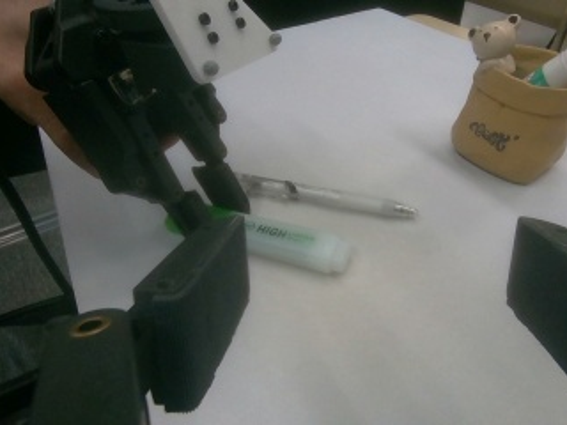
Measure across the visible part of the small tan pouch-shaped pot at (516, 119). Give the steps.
Real span ≈ 9.9 cm
Edges: (490, 173), (549, 51)
Apparent span = √((549 - 490)² + (173 - 51)²) = 136 px
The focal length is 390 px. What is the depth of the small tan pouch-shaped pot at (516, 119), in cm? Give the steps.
Distance from the camera = focal length · real span / apparent span = 390 · 9.9 / 136 = 28.4 cm
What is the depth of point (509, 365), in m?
0.186
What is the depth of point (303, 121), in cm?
35.7
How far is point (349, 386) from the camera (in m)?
0.178
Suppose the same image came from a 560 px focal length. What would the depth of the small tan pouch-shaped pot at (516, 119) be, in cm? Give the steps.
Distance from the camera = focal length · real span / apparent span = 560 · 9.9 / 136 = 40.8 cm
